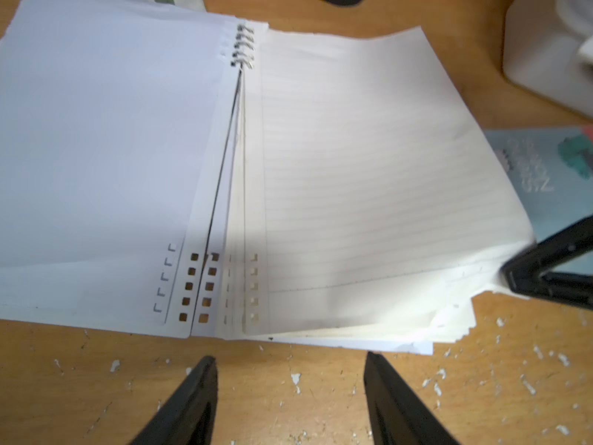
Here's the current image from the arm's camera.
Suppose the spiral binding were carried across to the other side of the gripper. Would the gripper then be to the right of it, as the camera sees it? No
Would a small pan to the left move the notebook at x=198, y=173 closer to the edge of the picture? No
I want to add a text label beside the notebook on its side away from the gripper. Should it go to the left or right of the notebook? Left
